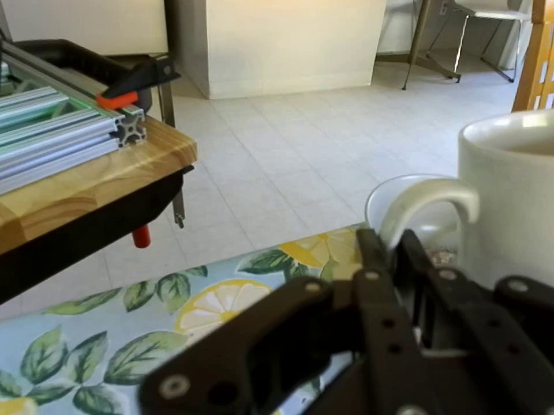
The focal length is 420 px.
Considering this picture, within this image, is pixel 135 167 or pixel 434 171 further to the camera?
pixel 434 171

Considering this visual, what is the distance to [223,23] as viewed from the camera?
2.25 m

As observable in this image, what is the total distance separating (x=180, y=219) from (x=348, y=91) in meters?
2.31

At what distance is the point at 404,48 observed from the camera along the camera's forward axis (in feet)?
10.99

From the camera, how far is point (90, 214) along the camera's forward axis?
0.44 meters

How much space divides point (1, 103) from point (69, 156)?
101mm

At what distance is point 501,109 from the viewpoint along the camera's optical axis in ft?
9.01

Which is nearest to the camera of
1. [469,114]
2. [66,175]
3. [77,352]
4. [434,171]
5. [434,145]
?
[77,352]

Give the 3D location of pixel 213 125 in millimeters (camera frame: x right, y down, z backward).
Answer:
(-319, -417, -2192)

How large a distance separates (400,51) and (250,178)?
2201 mm

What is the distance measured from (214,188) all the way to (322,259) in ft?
4.65

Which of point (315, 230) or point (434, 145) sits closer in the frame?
point (315, 230)

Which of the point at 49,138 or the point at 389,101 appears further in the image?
the point at 389,101

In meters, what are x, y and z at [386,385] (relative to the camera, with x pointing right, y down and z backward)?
(0.019, 0.032, -0.074)

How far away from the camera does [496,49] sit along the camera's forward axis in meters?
3.60

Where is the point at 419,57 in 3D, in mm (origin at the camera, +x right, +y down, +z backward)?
(1155, -1223, -3355)

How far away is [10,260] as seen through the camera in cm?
39.3

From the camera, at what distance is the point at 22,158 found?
0.40 metres

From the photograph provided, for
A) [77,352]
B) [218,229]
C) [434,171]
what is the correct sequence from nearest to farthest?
[77,352], [218,229], [434,171]

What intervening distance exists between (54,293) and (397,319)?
4.487ft

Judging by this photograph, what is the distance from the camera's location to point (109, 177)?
433 mm

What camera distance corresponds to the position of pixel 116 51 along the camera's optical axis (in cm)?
260.3

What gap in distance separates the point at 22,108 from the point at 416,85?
292.9 centimetres
